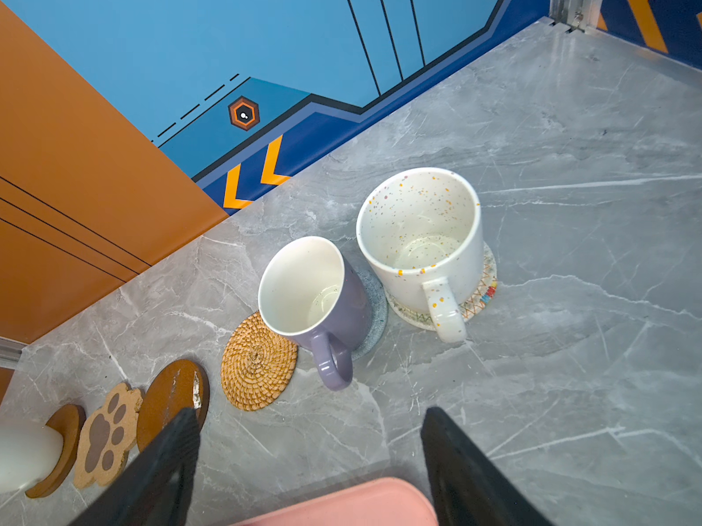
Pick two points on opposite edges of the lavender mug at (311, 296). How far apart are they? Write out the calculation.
Physical size ≈ 11.0 cm
Endpoints: (273, 257), (358, 344)
Apparent size = sqrt((358 - 273)^2 + (344 - 257)^2) = 122 px
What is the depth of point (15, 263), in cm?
53.7
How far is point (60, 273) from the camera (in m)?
0.574
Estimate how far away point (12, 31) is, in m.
0.324
